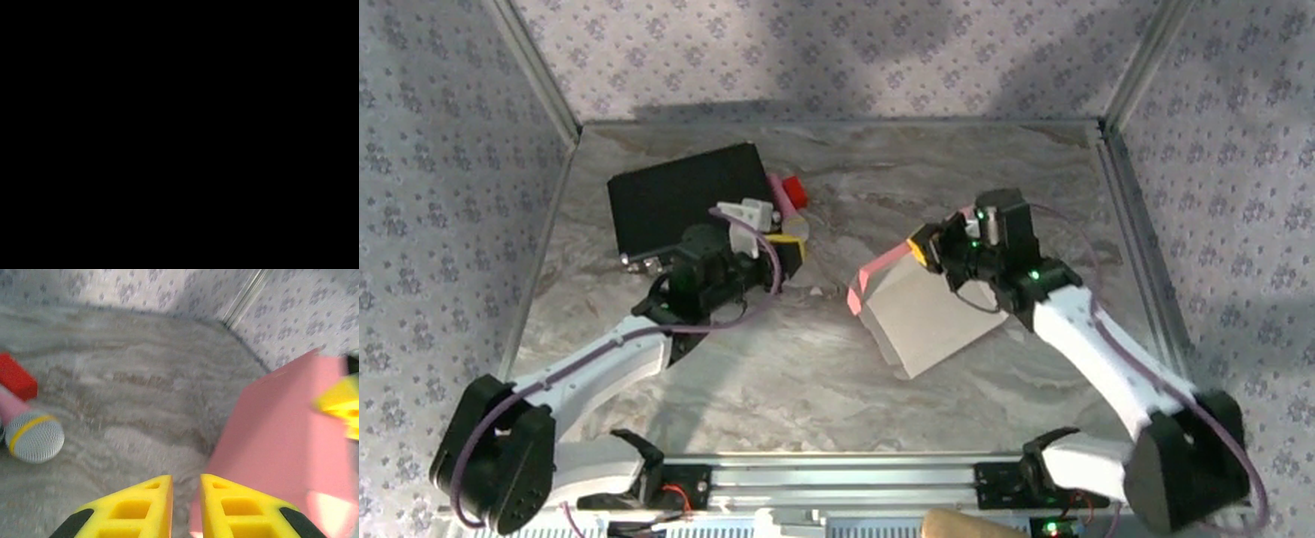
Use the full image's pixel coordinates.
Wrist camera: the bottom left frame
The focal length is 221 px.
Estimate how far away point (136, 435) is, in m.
0.327
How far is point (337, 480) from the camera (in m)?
0.148
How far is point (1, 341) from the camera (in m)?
0.323
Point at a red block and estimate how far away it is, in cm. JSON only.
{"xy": [16, 376], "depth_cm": 26.7}
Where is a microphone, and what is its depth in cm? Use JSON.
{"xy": [34, 438], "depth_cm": 21.8}
